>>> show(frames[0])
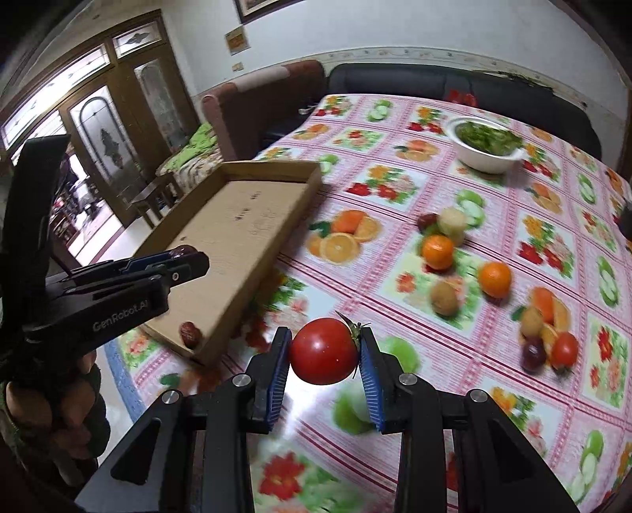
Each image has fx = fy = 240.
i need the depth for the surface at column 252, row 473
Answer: ~13.2 cm
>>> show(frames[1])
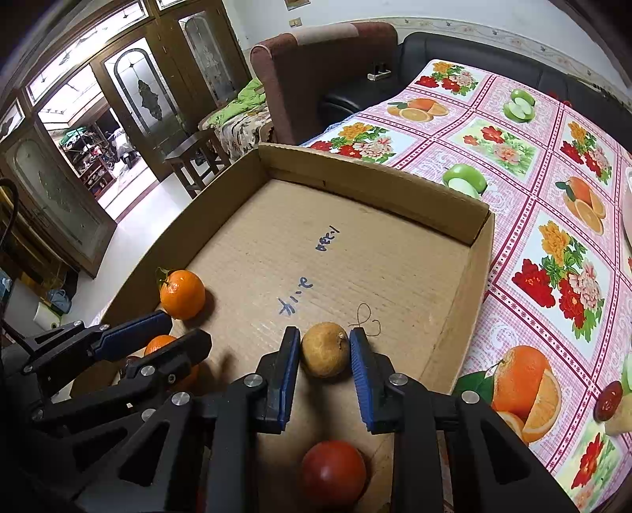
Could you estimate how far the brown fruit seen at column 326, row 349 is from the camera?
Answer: ~10.8 cm
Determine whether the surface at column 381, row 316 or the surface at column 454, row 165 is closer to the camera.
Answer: the surface at column 381, row 316
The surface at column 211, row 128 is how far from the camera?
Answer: ~142.2 cm
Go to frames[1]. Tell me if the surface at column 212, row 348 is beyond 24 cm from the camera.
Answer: no
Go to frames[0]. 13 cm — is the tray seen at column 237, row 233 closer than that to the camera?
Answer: no
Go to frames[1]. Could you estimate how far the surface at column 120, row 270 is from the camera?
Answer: ~157.8 cm
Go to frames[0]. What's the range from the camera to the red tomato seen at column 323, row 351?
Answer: ~10.2 cm
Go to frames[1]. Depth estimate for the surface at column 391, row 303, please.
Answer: ~13.9 cm
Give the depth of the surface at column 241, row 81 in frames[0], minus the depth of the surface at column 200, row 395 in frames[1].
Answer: 90.9 cm
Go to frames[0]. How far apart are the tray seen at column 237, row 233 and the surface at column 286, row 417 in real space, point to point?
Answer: ~23.4 cm
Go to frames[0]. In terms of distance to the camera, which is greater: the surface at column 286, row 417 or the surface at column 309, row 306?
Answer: the surface at column 309, row 306
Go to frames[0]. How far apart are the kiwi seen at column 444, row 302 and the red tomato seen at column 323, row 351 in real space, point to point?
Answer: ~13.0 cm
